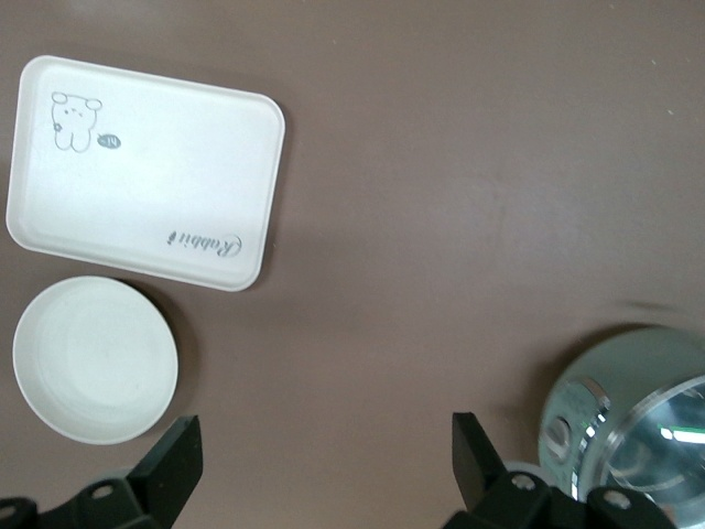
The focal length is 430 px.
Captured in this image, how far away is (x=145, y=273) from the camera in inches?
19.27

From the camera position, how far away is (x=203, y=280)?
494mm

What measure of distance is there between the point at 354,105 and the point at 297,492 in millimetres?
459

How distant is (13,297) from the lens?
20.40 inches

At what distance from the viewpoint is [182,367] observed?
51.2cm

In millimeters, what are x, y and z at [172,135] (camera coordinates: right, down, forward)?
(-208, -149, 482)

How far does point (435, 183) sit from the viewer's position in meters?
0.470

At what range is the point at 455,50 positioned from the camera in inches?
17.93

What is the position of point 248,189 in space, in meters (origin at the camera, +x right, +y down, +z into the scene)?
(-0.121, -0.087, 0.482)

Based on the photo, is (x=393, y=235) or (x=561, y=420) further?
(x=393, y=235)

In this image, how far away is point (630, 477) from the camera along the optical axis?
0.423 metres

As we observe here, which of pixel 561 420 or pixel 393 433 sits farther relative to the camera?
pixel 393 433

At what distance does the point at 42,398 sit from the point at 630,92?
75.2cm

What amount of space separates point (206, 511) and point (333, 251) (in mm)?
363

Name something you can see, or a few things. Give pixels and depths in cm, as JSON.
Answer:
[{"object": "shiny metal pot", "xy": [633, 413], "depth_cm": 35.4}]

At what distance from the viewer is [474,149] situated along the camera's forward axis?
0.464 m

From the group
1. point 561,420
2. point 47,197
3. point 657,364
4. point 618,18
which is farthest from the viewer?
point 47,197

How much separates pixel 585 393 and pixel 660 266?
18.0cm
